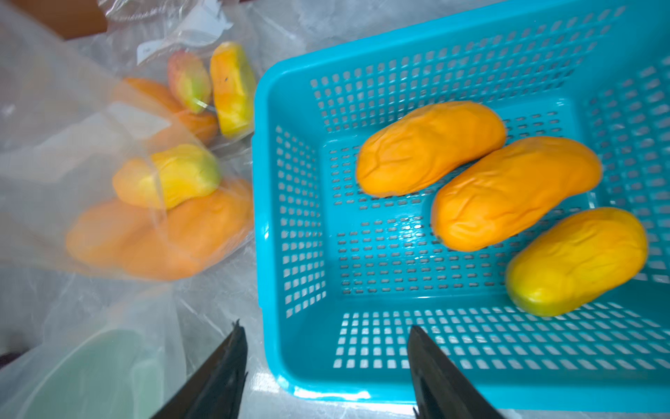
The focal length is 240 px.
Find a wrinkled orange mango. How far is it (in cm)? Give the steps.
Pixel: (443, 136)
Opposite edges: (358, 181), (491, 110)
Apparent size = √((491 − 358)² + (181 − 110)²) = 151 px
Real size ≈ 14.6 cm
Distance = focal length × real size / apparent size = 240 × 14.6 / 151 = 23.2 cm
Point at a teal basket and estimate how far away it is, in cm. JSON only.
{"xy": [566, 64], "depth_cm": 22.1}
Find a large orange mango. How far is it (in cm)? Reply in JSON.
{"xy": [508, 189], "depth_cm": 20.2}
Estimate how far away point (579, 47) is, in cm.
20.6
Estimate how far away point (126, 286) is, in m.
0.35
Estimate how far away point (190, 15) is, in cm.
30.0
